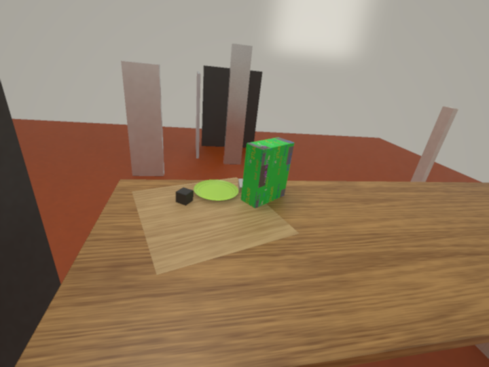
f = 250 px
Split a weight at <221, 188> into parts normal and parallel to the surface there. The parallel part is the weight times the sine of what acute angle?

1 deg

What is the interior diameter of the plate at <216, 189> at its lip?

152 mm

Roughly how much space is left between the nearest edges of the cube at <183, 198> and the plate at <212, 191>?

21 mm

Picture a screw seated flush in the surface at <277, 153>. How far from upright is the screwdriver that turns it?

90 deg

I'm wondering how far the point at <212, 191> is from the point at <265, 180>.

202 mm

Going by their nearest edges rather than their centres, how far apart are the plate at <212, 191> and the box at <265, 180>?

18 mm

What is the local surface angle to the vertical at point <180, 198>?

1 deg

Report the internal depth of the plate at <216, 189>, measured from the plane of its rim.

9 mm

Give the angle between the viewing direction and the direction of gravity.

64 deg

